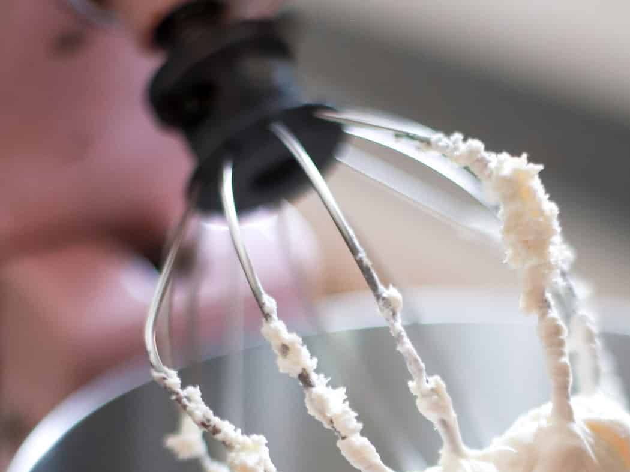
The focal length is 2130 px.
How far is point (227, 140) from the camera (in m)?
0.441
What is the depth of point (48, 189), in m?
0.501
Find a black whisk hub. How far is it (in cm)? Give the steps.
Location: (240, 111)
Opposite edges: (196, 25), (286, 198)
Size in pixels = √((286 - 196)² + (198 - 25)²) = 195 px
Actual size ≈ 4.1 cm
Distance = focal length × actual size / size in pixels = 2130 × 4.1 / 195 = 44.8 cm
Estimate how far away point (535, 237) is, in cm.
40.5
